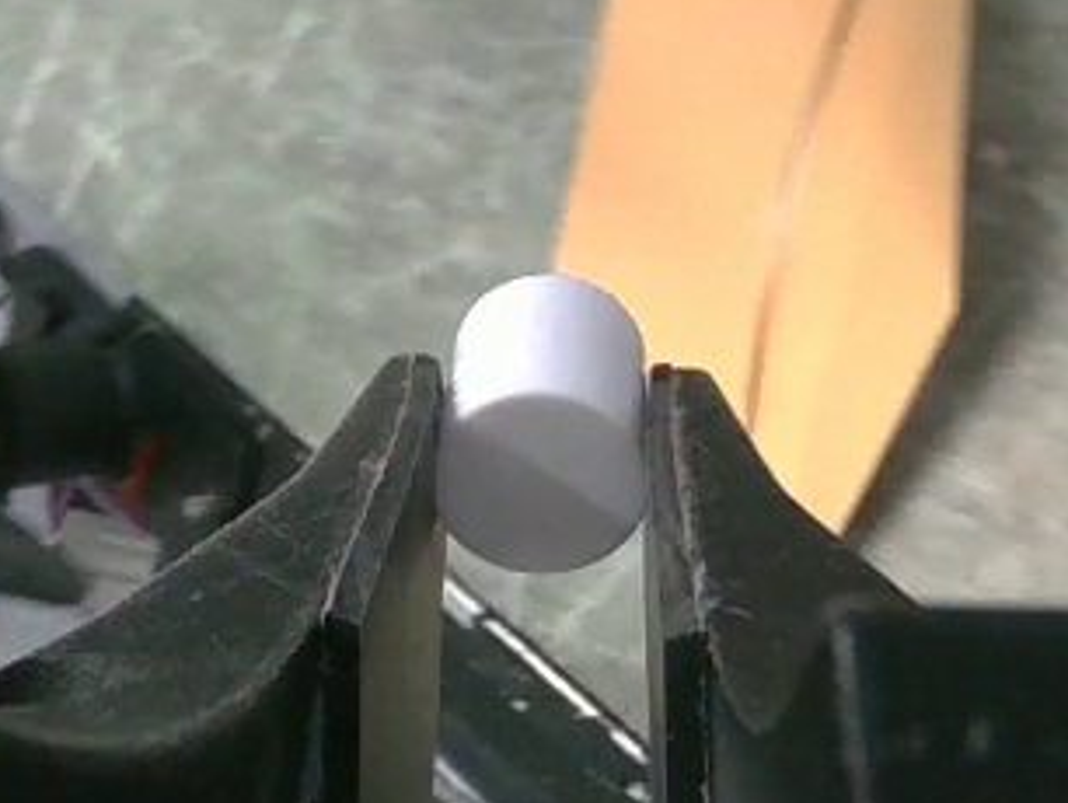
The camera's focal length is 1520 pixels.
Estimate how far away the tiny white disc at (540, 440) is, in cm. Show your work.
Physical size ≈ 2.7 cm
Endpoints: (540, 277), (540, 570)
Size in the image = 570 - 277 = 293 px
Distance = focal length × physical size / size in the image = 1520 × 2.7 / 293 = 14.0 cm
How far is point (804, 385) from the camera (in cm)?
44.4
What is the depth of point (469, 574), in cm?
54.7
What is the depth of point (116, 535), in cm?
68.3
